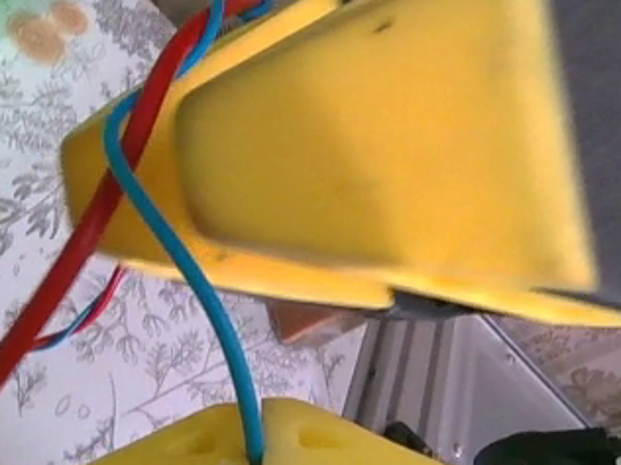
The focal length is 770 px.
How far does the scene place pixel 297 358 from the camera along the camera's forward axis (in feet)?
1.64

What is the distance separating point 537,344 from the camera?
0.74 meters

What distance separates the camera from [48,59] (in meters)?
0.46

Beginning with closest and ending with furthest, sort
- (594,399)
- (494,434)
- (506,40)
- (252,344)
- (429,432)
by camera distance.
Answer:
(506,40)
(252,344)
(429,432)
(494,434)
(594,399)

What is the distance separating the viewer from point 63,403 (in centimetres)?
35.9

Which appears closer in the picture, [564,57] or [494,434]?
[564,57]

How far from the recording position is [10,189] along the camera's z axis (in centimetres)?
39.2

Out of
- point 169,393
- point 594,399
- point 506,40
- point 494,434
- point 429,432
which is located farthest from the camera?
point 594,399

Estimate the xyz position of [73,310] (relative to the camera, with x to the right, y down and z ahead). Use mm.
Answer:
(-121, 40, 386)

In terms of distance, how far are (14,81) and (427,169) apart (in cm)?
41.1

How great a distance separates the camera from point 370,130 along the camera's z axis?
72 millimetres

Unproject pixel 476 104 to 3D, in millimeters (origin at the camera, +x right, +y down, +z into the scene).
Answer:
(15, -12, 71)

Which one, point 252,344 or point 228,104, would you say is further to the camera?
point 252,344

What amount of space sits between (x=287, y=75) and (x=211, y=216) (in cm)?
1.6

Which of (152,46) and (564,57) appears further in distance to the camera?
(152,46)

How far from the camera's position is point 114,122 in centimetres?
9.4

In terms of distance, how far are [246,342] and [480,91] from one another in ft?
1.35

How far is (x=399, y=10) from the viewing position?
7.2 centimetres

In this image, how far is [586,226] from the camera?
7.5cm

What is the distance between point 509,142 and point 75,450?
12.88 inches

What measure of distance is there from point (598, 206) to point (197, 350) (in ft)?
1.25

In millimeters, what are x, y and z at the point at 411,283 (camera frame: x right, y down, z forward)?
(10, 5, 77)
